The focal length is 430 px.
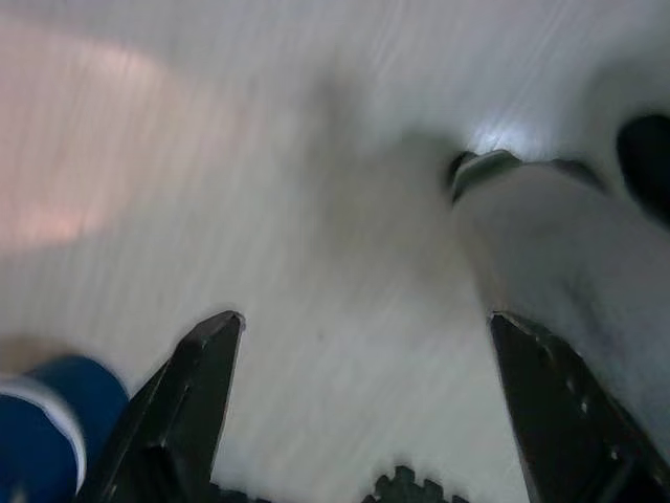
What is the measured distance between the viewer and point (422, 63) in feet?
1.81

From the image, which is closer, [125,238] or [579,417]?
[579,417]

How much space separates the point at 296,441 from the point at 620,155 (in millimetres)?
675

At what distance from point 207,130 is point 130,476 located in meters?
0.64

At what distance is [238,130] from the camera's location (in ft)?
2.06

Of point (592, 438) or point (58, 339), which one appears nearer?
point (592, 438)

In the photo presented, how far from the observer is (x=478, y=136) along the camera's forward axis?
1.855ft

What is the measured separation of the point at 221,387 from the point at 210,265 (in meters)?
0.63

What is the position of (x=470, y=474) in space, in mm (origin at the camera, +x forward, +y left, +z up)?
(710, -220, -375)

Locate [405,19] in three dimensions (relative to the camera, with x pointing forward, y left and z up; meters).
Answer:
(0.544, -0.085, 0.293)

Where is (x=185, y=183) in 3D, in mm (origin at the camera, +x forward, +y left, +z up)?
(672, 240, 103)

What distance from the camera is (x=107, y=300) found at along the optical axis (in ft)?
2.56

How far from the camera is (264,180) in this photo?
63.5 cm

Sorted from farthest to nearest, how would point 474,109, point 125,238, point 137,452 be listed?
point 125,238
point 474,109
point 137,452

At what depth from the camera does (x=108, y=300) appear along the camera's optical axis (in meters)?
0.78

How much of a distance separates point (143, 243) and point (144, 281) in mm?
68

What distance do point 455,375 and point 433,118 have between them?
38.8cm

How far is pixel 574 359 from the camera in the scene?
82 mm

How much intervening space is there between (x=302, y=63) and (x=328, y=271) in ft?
0.97

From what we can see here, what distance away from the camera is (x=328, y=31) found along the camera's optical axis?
1.854 ft

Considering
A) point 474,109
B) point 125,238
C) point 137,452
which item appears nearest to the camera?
point 137,452

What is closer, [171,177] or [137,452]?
[137,452]

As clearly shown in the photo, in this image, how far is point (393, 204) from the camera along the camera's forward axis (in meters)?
0.60
